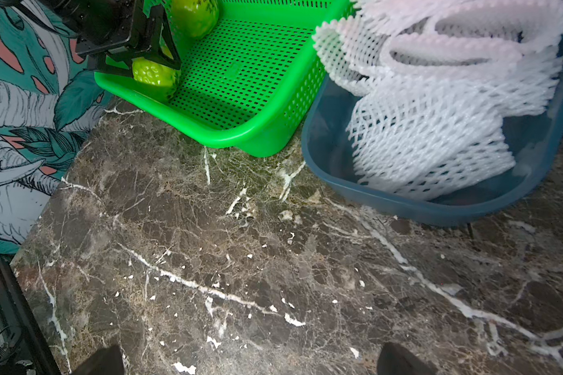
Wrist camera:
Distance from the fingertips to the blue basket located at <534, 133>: 235 mm.
